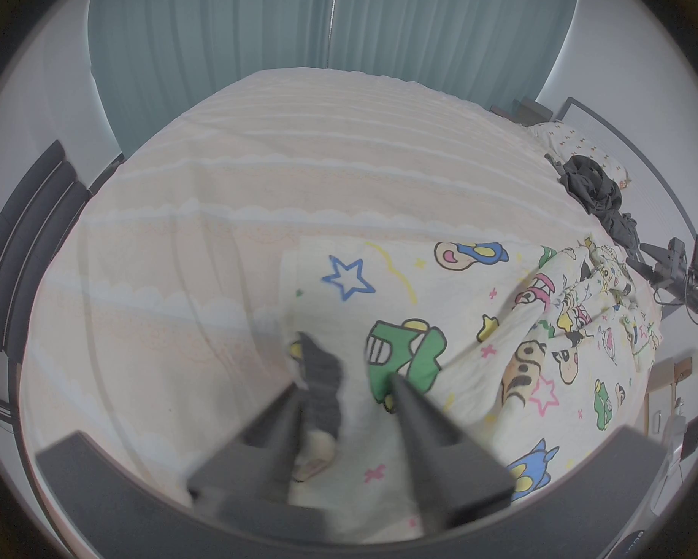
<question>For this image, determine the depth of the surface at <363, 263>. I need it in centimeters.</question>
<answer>10.6 cm.</answer>
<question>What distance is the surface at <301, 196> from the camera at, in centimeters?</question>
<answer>14.5 cm.</answer>
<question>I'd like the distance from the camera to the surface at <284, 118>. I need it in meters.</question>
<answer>0.232 m.</answer>
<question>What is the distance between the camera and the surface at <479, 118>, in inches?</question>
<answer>18.8 in.</answer>
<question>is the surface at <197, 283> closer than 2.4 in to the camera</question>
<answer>No.</answer>
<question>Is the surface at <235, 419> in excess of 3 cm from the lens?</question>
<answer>Yes.</answer>
